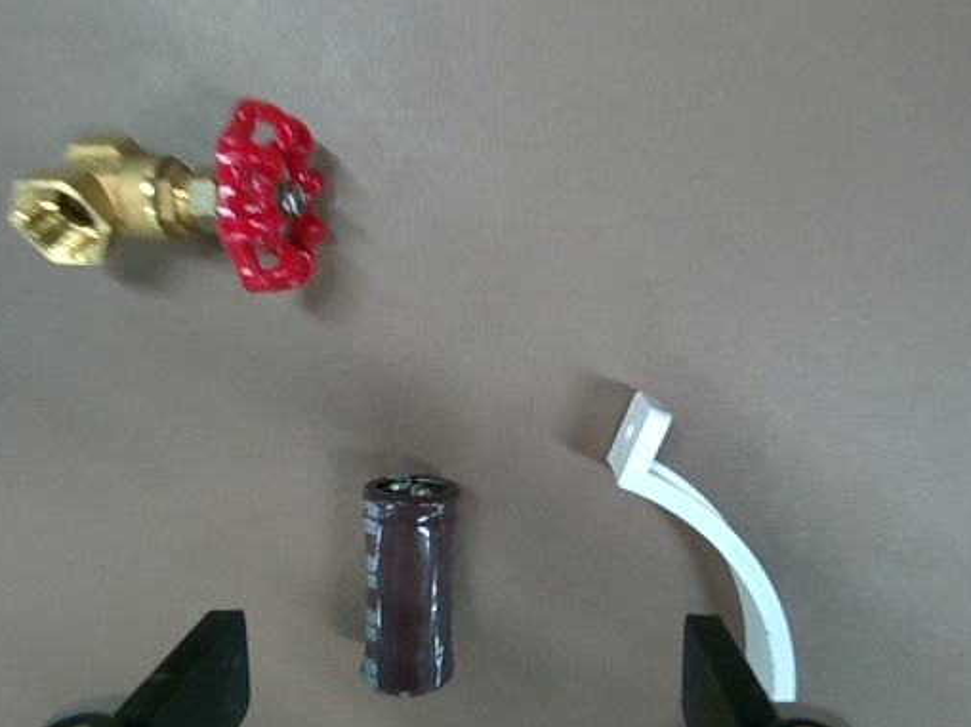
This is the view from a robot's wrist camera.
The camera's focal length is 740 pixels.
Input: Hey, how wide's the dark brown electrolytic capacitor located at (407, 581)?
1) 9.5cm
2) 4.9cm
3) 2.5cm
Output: 3
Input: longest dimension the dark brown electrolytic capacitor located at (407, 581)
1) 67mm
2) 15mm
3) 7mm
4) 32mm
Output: 1
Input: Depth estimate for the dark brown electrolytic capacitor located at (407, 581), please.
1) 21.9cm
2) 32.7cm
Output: 1
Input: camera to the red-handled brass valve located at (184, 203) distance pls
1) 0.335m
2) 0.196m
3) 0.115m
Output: 2
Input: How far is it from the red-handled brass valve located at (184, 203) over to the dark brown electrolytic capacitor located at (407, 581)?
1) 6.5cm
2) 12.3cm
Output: 2
